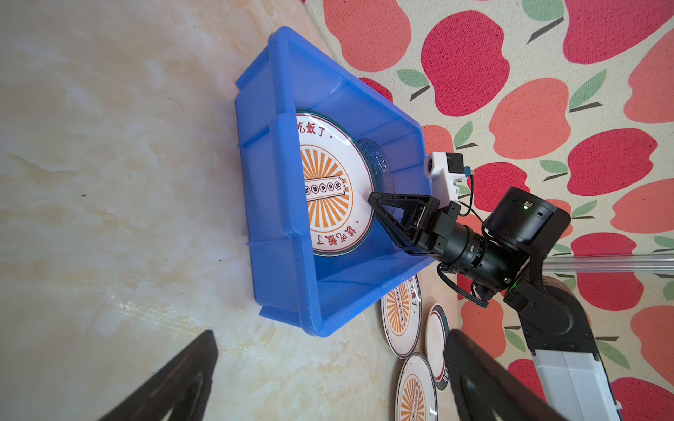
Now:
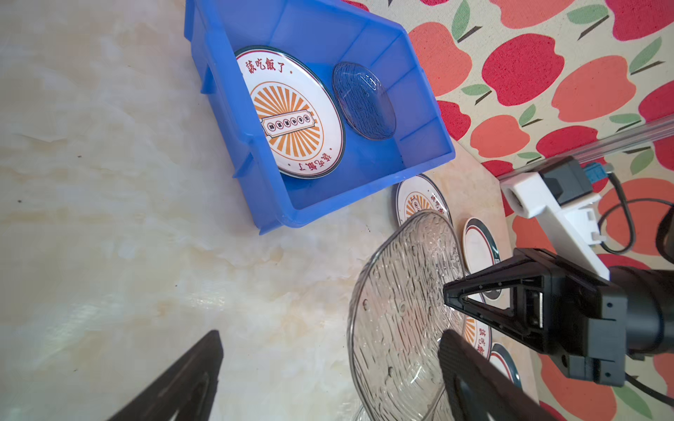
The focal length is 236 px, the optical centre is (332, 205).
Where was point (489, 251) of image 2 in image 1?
[443, 334]
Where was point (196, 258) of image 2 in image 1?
[184, 336]
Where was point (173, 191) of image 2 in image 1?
[179, 250]
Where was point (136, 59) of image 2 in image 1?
[178, 93]
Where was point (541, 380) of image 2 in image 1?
out of view
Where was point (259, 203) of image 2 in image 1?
[272, 284]
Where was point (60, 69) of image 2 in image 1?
[92, 86]
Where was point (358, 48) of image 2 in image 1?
[380, 132]
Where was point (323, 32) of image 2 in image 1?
[360, 114]
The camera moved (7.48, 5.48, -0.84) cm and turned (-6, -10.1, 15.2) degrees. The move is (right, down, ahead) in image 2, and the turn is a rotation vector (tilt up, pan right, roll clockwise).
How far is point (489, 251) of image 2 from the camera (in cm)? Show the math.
Match in image 1: (443, 334)
Lens distortion: small, but non-square pixels can throw off triangulation
Depth ≈ 60.7 cm
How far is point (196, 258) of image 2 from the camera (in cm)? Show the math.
Match in image 1: (184, 336)
Lens distortion: small, but non-square pixels can throw off triangulation
Depth ≈ 22.9 cm
